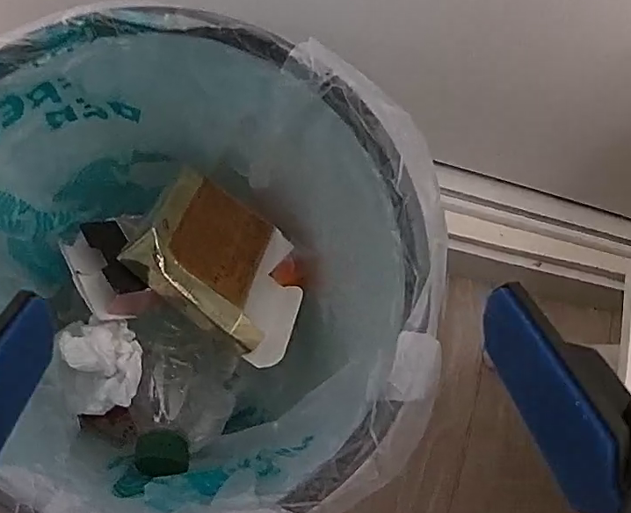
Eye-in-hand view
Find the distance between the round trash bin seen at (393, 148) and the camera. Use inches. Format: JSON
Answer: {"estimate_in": 7}
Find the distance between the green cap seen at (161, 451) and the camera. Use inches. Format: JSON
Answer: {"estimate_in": 10}
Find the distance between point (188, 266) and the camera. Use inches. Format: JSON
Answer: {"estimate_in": 10}
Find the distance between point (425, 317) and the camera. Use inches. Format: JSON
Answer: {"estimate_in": 7}
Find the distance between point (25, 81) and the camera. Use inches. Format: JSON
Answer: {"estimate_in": 8}
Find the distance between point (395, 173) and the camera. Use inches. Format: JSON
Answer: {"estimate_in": 7}
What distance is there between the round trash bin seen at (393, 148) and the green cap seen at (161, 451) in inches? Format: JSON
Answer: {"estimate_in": 7}
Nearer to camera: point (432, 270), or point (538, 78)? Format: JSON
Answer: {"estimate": "point (432, 270)"}
